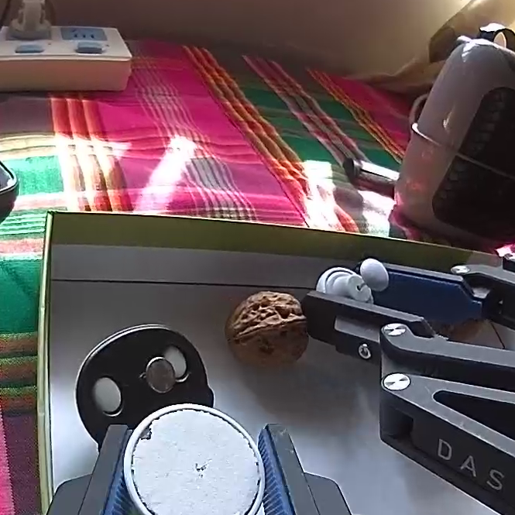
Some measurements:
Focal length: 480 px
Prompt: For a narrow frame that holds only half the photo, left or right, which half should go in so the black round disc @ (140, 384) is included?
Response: left

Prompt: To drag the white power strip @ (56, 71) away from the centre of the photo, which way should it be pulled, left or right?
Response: left

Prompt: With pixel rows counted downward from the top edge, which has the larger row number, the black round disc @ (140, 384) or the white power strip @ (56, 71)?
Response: the black round disc

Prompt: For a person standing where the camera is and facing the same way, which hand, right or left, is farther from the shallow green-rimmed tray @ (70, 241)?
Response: right

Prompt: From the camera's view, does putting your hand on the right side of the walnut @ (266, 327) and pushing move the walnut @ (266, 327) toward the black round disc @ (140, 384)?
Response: yes

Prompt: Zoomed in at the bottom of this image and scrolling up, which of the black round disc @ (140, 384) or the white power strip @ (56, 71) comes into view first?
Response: the black round disc

